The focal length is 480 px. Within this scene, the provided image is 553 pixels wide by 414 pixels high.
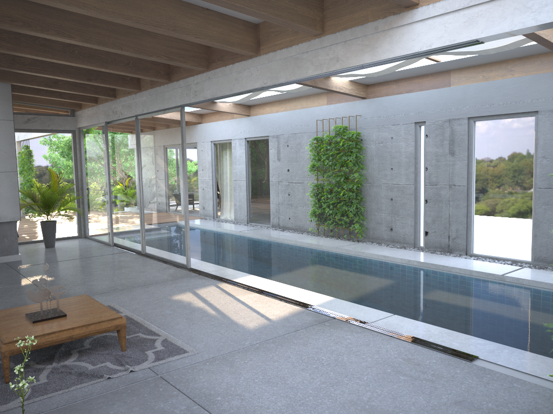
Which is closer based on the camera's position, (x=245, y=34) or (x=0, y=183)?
(x=245, y=34)

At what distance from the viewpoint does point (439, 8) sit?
13.4 feet

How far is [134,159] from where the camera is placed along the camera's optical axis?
9.57 meters

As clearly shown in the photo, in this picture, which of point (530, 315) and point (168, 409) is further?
point (530, 315)

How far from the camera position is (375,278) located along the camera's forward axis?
7.47 metres

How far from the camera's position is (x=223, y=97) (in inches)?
272

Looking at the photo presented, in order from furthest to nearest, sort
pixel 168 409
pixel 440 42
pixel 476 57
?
pixel 476 57 > pixel 440 42 > pixel 168 409

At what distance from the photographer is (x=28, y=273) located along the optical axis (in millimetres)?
8121

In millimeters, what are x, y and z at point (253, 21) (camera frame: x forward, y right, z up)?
(5908, -283, 2295)

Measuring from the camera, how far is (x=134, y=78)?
8654 mm

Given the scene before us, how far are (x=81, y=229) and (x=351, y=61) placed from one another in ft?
30.6

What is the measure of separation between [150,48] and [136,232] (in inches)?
176

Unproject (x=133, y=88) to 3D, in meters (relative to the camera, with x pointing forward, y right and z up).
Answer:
(8.65, -2.58, 2.14)

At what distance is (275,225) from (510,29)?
31.4 ft

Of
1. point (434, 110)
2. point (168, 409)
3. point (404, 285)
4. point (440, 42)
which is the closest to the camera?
point (168, 409)

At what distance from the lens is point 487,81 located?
823 cm

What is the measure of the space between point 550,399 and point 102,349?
3849mm

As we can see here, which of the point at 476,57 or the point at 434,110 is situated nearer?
the point at 476,57

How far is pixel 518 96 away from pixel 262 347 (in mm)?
6022

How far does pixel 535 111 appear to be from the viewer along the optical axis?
7.60 metres

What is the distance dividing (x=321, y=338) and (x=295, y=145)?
7.74 metres

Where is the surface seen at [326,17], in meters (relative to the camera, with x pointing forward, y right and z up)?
(5.07, 0.53, 2.01)

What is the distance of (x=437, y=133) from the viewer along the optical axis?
8931 mm
